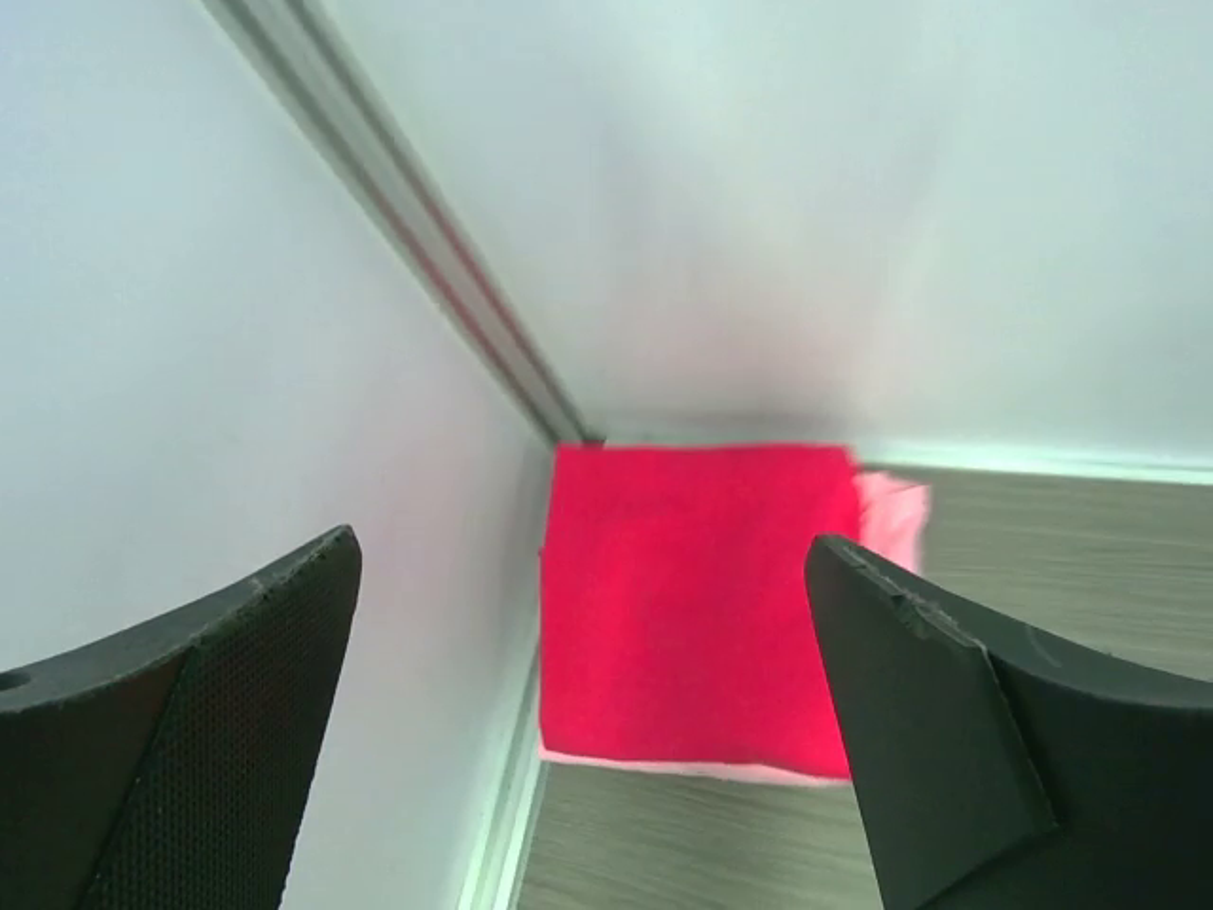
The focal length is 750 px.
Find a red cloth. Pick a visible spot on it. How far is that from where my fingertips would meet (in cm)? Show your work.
Where the fingertips would meet: at (591, 550), depth ≈ 14.9 cm
Red cloth: at (679, 655), depth ≈ 47.7 cm
Forward = object depth − fingertip depth = 47.7 − 14.9 = 32.8 cm
Right of the fingertips ≈ 4.9 cm
Down from the fingertips ≈ 10.7 cm
Total distance = √(forward² + right² + down²) = √(32.8² + 4.9² + 10.7²) = 34.8 cm
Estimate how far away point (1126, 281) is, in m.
0.35
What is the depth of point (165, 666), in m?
0.08
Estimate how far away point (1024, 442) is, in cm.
49.4
